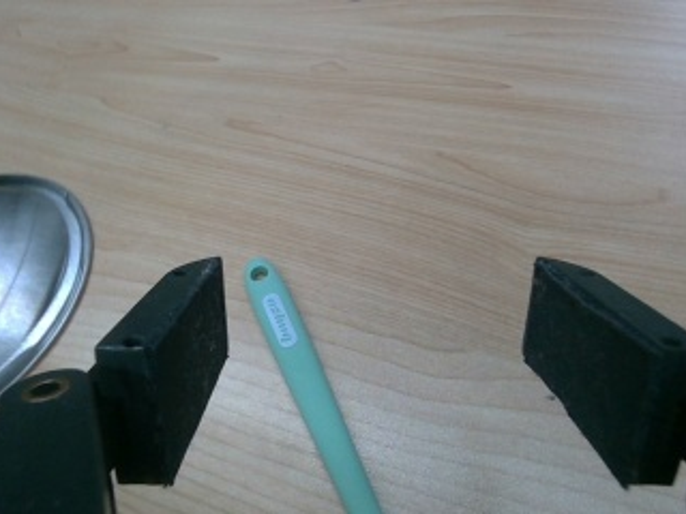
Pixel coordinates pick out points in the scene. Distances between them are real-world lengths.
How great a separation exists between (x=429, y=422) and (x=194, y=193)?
6.01 inches

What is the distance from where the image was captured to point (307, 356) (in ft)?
0.554

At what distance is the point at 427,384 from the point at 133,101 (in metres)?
0.237

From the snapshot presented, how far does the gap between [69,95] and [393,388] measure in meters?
0.270

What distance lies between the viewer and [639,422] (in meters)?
0.069

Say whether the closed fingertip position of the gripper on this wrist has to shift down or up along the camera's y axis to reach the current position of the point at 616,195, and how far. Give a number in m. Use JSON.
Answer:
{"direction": "up", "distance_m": 0.035}

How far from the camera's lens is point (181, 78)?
0.285 m

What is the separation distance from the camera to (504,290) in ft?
0.595

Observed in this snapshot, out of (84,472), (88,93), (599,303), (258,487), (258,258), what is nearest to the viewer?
(84,472)

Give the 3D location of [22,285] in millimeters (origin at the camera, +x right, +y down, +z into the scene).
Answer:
(-144, 13, 205)

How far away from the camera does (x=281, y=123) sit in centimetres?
25.1

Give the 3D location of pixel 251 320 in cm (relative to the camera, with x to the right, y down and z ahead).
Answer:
(-3.7, 2.5, 18.6)

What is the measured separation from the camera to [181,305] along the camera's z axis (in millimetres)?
79

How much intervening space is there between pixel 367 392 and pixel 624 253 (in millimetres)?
116

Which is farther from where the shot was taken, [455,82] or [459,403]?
[455,82]

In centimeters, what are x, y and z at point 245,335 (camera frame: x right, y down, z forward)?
(-3.8, 3.1, 18.2)

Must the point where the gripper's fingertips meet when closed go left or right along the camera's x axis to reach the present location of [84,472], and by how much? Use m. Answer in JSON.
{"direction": "left", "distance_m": 0.036}

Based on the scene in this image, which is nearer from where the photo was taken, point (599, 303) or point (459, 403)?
point (599, 303)

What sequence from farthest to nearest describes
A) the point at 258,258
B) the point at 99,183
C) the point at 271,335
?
1. the point at 99,183
2. the point at 258,258
3. the point at 271,335

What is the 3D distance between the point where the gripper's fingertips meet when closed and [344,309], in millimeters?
73

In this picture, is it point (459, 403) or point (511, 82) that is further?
point (511, 82)

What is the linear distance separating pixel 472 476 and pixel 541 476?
0.021 m

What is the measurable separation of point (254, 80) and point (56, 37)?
0.172 m

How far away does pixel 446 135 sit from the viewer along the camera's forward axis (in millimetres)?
231

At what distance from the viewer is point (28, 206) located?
9.10 inches

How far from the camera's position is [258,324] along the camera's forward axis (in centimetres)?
18.4

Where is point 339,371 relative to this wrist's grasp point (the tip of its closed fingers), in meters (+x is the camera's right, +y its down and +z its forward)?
(-0.009, 0.033, 0.058)
